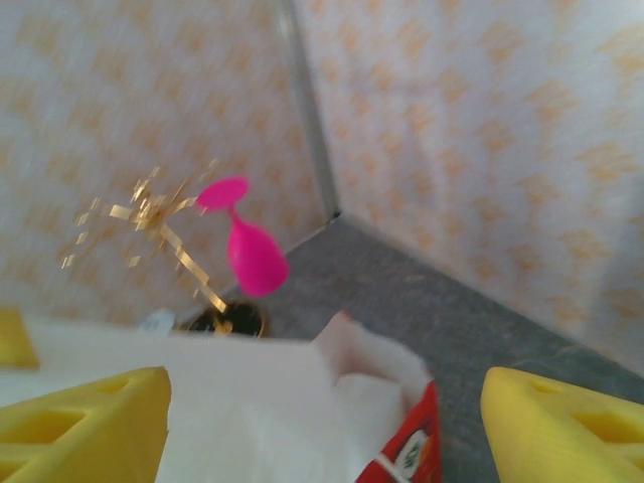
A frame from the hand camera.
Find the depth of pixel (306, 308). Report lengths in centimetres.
roughly 76 cm
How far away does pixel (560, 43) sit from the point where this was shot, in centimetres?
roughly 42 cm
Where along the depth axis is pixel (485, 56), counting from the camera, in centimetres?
roughly 50 cm
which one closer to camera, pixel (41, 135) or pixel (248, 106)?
pixel (41, 135)
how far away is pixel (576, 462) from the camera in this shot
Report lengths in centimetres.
roughly 6 cm
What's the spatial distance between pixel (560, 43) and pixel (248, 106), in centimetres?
roughly 55 cm
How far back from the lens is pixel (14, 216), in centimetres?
roughly 62 cm
